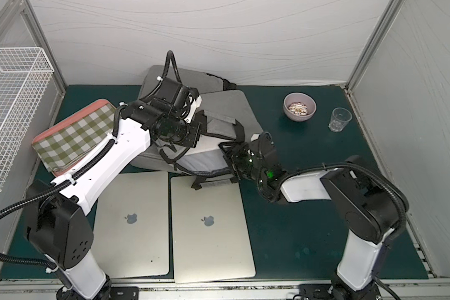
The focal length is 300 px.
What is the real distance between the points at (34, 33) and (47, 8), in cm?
10.0
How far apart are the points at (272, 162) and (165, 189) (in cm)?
35.4
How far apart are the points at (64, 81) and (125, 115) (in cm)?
79.1
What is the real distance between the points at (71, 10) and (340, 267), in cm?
104.7
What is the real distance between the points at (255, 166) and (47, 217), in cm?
49.2
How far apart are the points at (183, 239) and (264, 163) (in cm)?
32.2
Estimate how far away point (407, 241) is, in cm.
86.7
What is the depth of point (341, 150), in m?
1.086
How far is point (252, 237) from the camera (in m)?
0.868
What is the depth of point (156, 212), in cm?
89.5
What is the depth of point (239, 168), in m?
0.856
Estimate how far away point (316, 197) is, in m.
0.621
